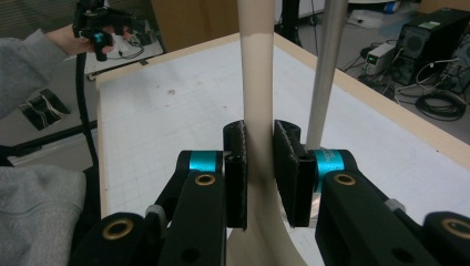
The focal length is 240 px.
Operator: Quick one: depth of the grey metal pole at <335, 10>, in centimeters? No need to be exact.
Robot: 20 centimeters
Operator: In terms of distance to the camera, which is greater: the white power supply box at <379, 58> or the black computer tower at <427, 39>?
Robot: the white power supply box
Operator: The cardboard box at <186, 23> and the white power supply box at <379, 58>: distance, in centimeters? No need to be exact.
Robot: 145 centimeters
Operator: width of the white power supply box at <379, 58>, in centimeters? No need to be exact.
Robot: 17 centimeters
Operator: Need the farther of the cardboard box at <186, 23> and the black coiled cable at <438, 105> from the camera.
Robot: the cardboard box
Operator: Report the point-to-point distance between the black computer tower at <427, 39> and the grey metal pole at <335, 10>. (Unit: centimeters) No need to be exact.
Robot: 156 centimeters
